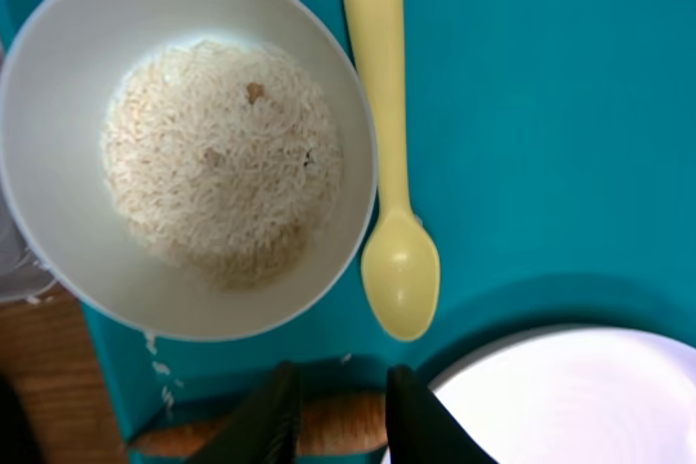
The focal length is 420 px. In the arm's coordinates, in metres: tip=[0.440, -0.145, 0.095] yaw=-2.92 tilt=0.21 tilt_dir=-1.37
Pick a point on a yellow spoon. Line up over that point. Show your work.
Yellow spoon: pixel (400, 259)
Where the gripper would land: (342, 256)
Error right in the image ≈ 0.024 m
Error up in the image ≈ 0.003 m
Image right, in the arm's axes = (cos(yaw), sin(yaw)) = (cos(-2.92), sin(-2.92)) = (-0.976, -0.220)
Image up, in the arm's axes = (-sin(yaw), cos(yaw)) = (0.220, -0.976)
Move = error right * image right + error up * image up = 0.024 * (-0.976, -0.220) + 0.003 * (0.220, -0.976) = (-0.023, -0.008) m
Target = tip + move = (0.440, -0.145) + (-0.023, -0.008) = (0.417, -0.153) m
Distance to move = sqrt((-0.023)^2 + (-0.008)^2) = 0.024 m
Lined up already (within 0.02 m)? 0.024 >= 0.02, so no
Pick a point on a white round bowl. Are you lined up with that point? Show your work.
White round bowl: pixel (585, 395)
Where the gripper would land: (342, 256)
Error right in the image ≈ 0.120 m
Error up in the image ≈ -0.069 m
Image right, in the arm's axes = (cos(yaw), sin(yaw)) = (cos(-2.92), sin(-2.92)) = (-0.976, -0.220)
Image up, in the arm's axes = (-sin(yaw), cos(yaw)) = (0.220, -0.976)
Move = error right * image right + error up * image up = 0.120 * (-0.976, -0.220) + (-0.069) * (0.220, -0.976) = (-0.132, 0.041) m
Target = tip + move = (0.440, -0.145) + (-0.132, 0.041) = (0.308, -0.104) m
Distance to move = sqrt((-0.132)^2 + 0.041^2) = 0.138 m
Lined up (within 0.02 m)? 0.138 >= 0.02, so no
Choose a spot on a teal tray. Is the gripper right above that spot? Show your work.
Teal tray: pixel (583, 97)
Where the gripper would land: (342, 256)
Error right in the image ≈ 0.098 m
Error up in the image ≈ 0.069 m
Image right, in the arm's axes = (cos(yaw), sin(yaw)) = (cos(-2.92), sin(-2.92)) = (-0.976, -0.220)
Image up, in the arm's axes = (-sin(yaw), cos(yaw)) = (0.220, -0.976)
Move = error right * image right + error up * image up = 0.098 * (-0.976, -0.220) + 0.069 * (0.220, -0.976) = (-0.080, -0.089) m
Target = tip + move = (0.440, -0.145) + (-0.080, -0.089) = (0.360, -0.234) m
Distance to move = sqrt((-0.080)^2 + (-0.089)^2) = 0.120 m
Lined up (within 0.02 m)? 0.120 >= 0.02, so no
